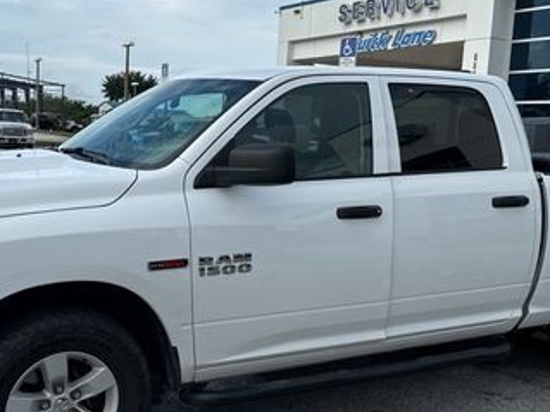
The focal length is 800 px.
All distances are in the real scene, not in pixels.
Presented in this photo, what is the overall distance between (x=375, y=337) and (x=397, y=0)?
955 inches

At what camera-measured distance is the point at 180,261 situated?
352 centimetres

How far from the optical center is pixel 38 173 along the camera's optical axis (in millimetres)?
3658

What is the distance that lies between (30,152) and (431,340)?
2.47 metres

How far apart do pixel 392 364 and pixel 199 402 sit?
1.16 m

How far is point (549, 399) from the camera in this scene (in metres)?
4.97

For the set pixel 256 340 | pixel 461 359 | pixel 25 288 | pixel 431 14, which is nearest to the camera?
pixel 25 288

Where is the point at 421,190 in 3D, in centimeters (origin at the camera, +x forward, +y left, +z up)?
(425, -77, 8)

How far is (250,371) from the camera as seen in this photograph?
388 cm

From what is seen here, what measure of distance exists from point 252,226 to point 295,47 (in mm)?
30378

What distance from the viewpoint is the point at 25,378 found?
3.30 metres

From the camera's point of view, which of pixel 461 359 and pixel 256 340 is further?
pixel 461 359

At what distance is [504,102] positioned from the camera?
481cm

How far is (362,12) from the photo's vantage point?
28.7 metres

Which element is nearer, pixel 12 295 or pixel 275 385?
pixel 12 295

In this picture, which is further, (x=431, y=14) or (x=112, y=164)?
(x=431, y=14)

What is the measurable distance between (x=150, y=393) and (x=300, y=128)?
1487 mm

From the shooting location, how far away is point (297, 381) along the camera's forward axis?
3915 mm

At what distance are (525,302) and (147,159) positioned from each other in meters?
2.48

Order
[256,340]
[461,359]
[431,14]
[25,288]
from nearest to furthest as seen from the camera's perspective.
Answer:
[25,288] < [256,340] < [461,359] < [431,14]

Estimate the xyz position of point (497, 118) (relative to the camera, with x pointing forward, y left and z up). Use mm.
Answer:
(4748, -1302, 514)

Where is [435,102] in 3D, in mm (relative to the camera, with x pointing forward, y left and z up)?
(4505, -892, 576)

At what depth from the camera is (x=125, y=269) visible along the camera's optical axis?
134 inches
